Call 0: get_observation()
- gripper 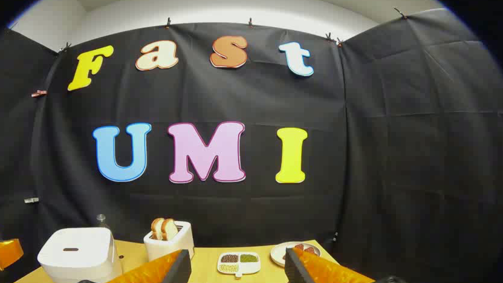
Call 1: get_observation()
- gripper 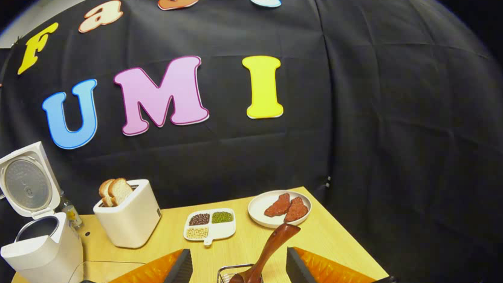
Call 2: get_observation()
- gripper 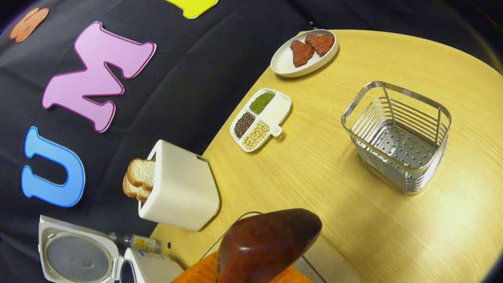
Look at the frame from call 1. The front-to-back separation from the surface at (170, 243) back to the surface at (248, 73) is 13 in.
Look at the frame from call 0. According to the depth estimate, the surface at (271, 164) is 38 in from the camera.
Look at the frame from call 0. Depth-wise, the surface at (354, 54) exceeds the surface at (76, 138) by 15 in.
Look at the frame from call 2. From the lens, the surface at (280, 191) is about 13 in away.
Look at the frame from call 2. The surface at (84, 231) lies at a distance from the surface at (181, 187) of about 11 in.
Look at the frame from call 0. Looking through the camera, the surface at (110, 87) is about 31 in away.
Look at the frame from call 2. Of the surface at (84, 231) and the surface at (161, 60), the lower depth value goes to the surface at (84, 231).
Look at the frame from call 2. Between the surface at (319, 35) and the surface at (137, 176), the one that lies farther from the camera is the surface at (319, 35).
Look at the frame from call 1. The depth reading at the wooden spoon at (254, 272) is 9 in.
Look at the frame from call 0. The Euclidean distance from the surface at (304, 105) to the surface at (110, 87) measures 42 in.
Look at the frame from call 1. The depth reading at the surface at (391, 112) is 26 in.
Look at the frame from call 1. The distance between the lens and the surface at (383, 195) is 28 in.
